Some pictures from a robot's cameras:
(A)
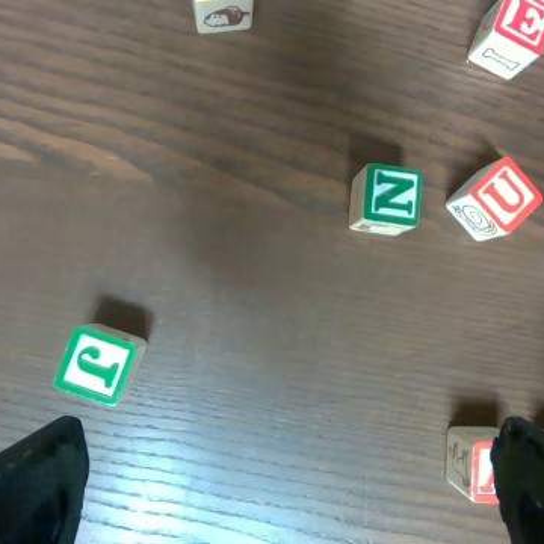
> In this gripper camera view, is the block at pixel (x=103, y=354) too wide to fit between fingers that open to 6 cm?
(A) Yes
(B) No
(B)
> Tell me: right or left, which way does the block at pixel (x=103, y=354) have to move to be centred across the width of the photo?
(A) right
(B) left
(A)
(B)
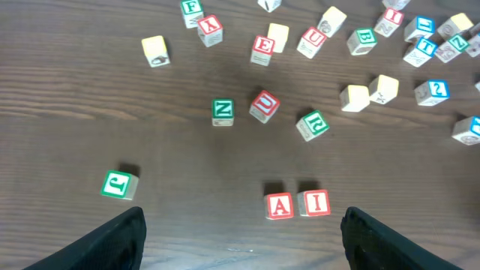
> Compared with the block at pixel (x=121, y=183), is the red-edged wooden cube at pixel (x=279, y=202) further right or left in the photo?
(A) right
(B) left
(A)
